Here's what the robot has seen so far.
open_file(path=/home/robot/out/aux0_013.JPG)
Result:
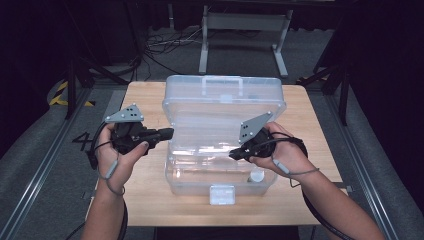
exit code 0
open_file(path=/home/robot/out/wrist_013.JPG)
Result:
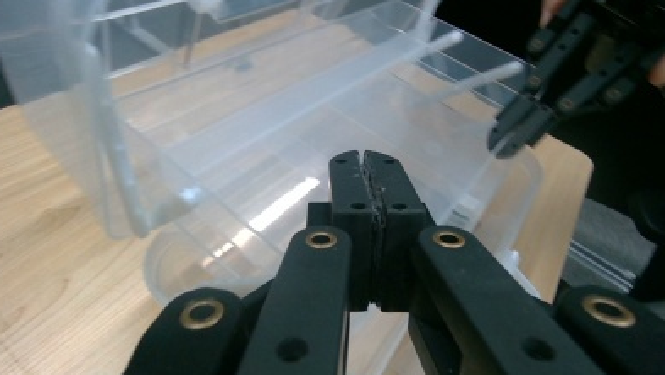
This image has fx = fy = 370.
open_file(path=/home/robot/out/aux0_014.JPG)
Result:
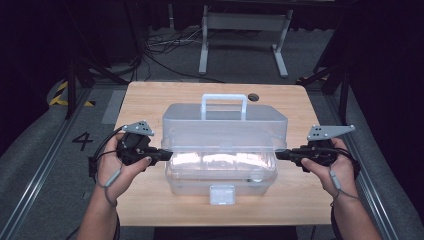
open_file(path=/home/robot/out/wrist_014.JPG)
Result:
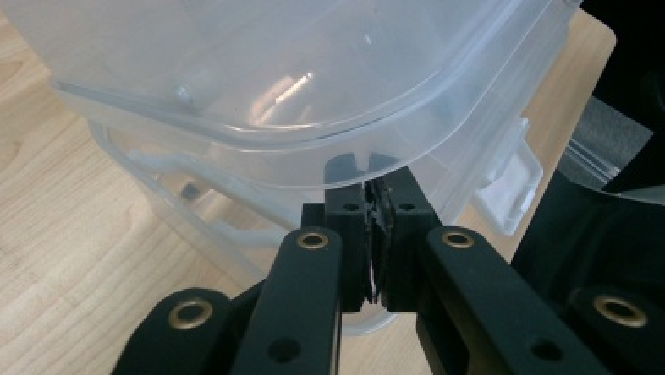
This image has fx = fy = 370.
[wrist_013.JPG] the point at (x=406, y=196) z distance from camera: 9cm
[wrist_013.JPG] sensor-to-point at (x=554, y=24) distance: 24cm
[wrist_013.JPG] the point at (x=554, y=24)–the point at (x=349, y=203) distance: 23cm
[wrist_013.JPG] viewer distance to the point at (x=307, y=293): 6cm
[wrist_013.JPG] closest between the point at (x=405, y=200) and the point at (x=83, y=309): the point at (x=405, y=200)
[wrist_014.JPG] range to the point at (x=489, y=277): 6cm
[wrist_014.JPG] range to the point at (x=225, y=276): 26cm
